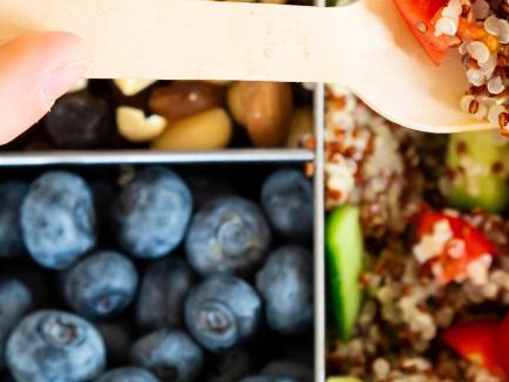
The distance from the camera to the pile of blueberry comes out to 38.6 cm.
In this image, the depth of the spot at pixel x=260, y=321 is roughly 38.2 cm.
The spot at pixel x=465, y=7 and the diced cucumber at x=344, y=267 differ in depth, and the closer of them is the spot at pixel x=465, y=7.
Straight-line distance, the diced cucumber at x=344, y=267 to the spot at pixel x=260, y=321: 2.6 cm.
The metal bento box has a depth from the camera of 38.1 cm.
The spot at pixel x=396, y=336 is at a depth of 38.1 cm.
